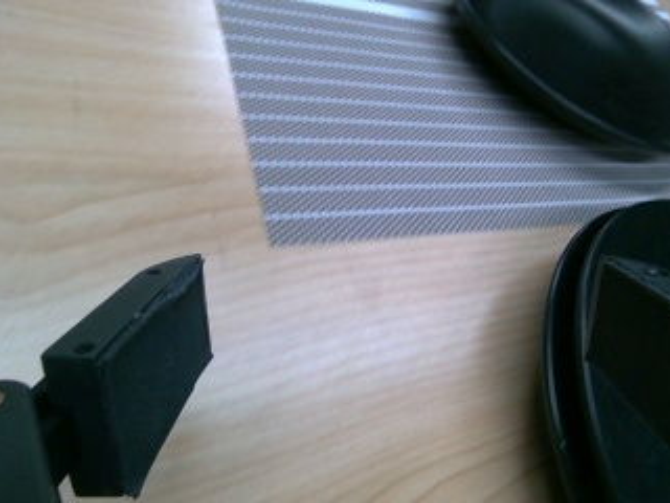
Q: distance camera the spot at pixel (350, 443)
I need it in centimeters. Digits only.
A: 14.0
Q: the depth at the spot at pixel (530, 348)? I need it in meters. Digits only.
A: 0.180
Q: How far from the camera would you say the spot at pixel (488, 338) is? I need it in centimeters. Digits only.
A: 17.6
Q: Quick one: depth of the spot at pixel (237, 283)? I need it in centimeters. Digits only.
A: 15.6
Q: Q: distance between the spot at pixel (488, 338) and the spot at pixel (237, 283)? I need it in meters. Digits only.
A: 0.099
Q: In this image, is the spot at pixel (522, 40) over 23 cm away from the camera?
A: Yes.
